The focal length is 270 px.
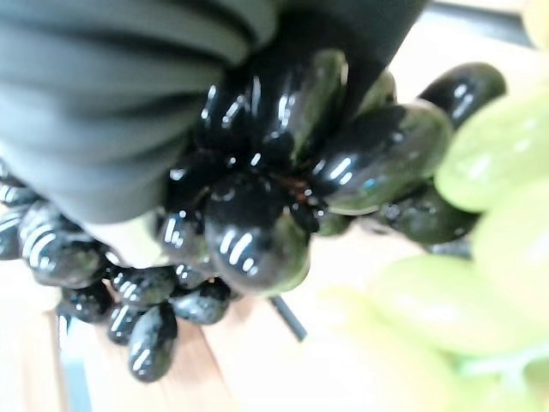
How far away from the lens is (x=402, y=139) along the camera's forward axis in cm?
6.2

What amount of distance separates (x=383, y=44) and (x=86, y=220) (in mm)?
89

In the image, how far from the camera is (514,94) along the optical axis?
62mm

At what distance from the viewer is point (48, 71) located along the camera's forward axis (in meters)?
0.04

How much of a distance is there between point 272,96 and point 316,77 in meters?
0.01

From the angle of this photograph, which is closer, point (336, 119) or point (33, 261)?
point (336, 119)

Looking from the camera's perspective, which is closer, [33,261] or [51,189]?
[51,189]

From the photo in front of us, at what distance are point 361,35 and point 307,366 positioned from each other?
101mm

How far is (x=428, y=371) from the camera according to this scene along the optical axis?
78 millimetres

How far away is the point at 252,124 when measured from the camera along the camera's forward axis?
0.07 meters

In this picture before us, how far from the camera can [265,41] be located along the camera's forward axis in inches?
2.38

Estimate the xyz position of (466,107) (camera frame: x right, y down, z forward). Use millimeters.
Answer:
(51, -29, 69)

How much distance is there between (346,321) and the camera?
0.09 m

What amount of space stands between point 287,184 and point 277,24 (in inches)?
1.43

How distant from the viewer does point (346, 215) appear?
80mm

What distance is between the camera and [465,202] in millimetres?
67

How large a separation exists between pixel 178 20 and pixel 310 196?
4.7 centimetres

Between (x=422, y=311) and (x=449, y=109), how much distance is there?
0.05 meters

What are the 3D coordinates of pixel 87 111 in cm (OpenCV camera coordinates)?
(-3.2, -2.0, 4.9)

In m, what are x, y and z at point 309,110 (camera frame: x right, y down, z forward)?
(0.011, -0.026, 0.065)

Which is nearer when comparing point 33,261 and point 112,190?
point 112,190
